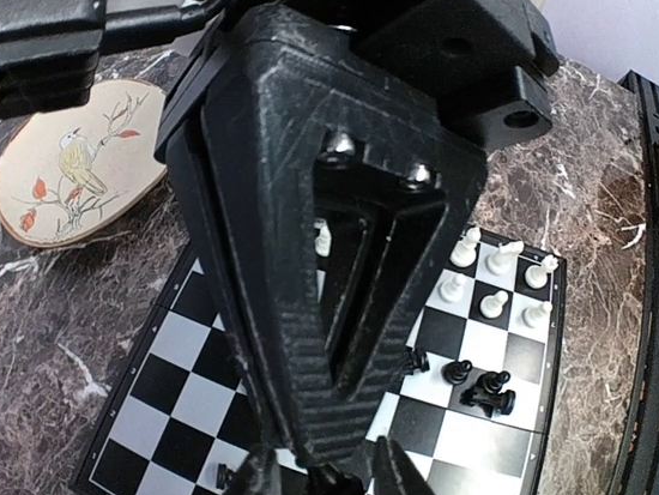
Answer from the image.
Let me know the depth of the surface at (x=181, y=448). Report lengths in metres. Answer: 0.215
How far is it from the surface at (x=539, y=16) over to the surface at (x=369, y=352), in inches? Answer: 3.4
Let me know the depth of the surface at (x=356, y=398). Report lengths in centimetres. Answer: 8.3
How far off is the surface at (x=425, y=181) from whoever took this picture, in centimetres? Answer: 8.4
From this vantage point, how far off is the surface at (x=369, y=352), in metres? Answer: 0.087
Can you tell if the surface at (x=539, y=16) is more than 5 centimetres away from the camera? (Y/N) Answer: Y
